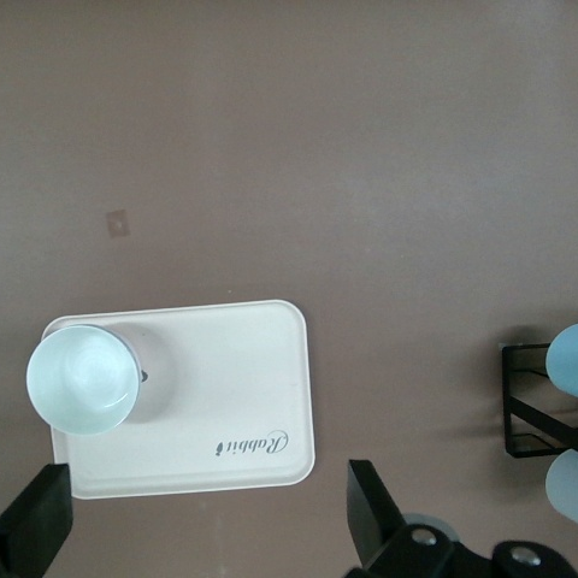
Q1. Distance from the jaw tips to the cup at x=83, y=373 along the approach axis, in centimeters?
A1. 36.7 centimeters

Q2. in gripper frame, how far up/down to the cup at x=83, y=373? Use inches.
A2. Down by 2.4 inches

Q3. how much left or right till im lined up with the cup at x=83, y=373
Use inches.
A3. Left by 6.7 inches

